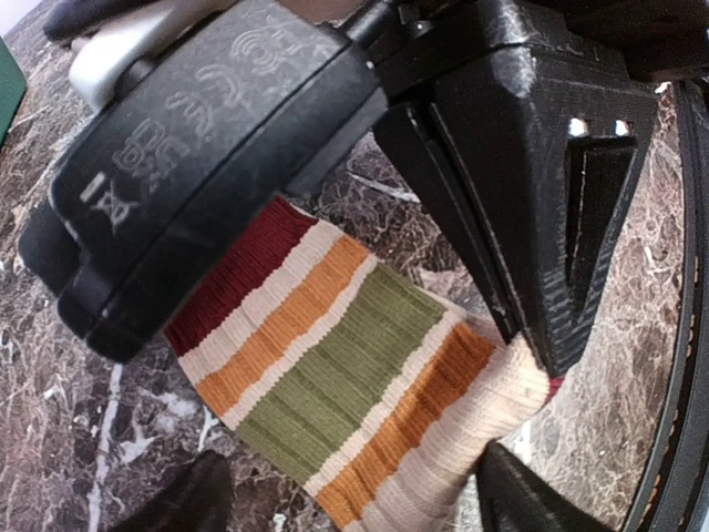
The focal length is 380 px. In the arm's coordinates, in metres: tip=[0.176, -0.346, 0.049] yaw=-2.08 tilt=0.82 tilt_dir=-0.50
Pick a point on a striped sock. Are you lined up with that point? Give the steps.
Striped sock: pixel (356, 377)
Spot straight below the gripper: (354, 457)
Gap right in the picture ~ 0.001 m
Gap up in the picture ~ 0.027 m
Picture right, in the arm's axes = (cos(yaw), sin(yaw)) = (cos(-2.08), sin(-2.08)) = (-0.487, -0.873)
Picture up, in the arm's axes = (-sin(yaw), cos(yaw)) = (0.873, -0.487)
Move = gap right * picture right + gap up * picture up = 0.001 * (-0.487, -0.873) + 0.027 * (0.873, -0.487) = (0.023, -0.014) m
New position = tip + move = (0.176, -0.346) + (0.023, -0.014) = (0.199, -0.360) m
Distance to move = sqrt(0.023**2 + (-0.014)**2) = 0.027 m
Lined up (within 0.02 m)? 0.027 >= 0.02, so no
